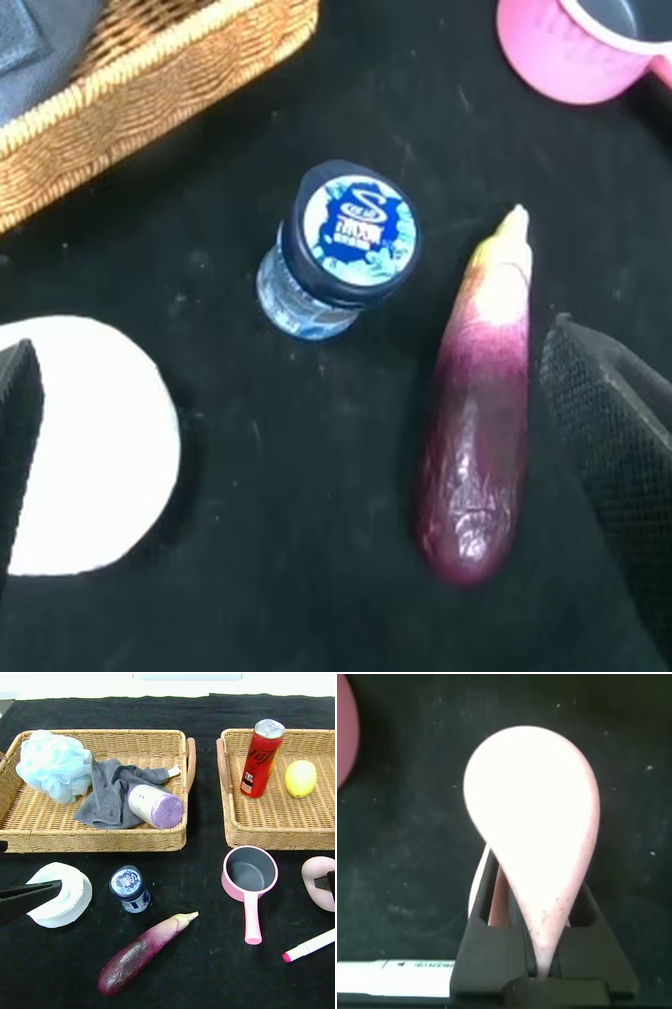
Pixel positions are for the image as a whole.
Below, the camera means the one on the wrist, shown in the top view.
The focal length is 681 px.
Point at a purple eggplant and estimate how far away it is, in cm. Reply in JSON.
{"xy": [477, 421], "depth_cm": 26.9}
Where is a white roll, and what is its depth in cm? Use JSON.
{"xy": [93, 439], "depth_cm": 26.9}
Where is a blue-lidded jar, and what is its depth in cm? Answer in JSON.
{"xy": [343, 248], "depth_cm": 22.8}
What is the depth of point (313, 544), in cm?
29.2
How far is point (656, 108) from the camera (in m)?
0.340
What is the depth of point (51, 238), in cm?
29.8
